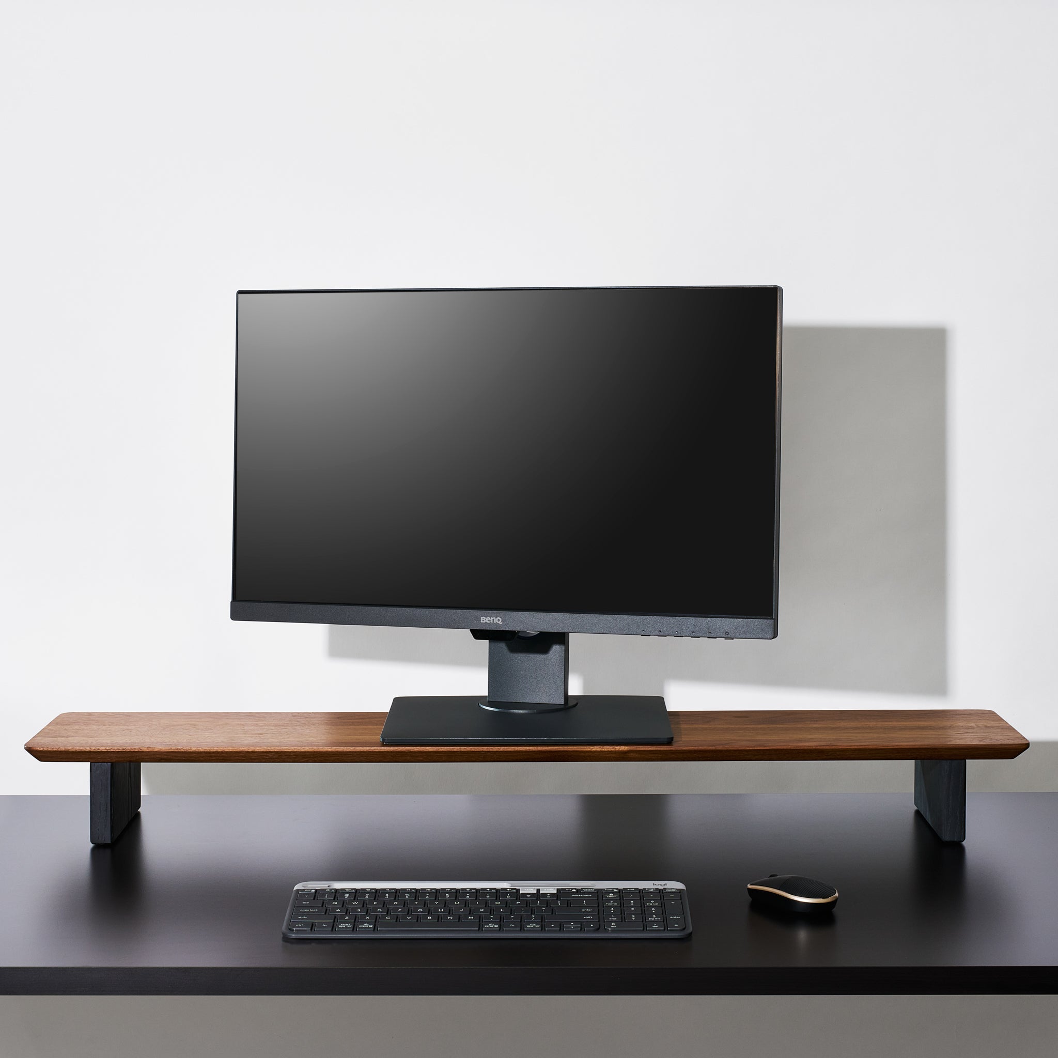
Between point (133, 201) and the computer mouse at (792, 894), what's closest to the camera?
A. the computer mouse at (792, 894)
B. point (133, 201)
A.

Which one is farther, camera-wise: point (907, 246) or the keyboard at (489, 910)?
A. point (907, 246)
B. the keyboard at (489, 910)
A.

What's the depth to the computer monitor at (510, 481)?
A. 2.78 m
B. 4.66 m
C. 1.66 m
D. 7.82 m
C.

am i right that point (643, 235) is further from camera than point (550, 332)
A. Yes
B. No
A.

how far point (643, 235) from the computer monitor at (510, 481)
A. 0.11 m
B. 0.27 m
C. 0.17 m
D. 0.42 m
D.

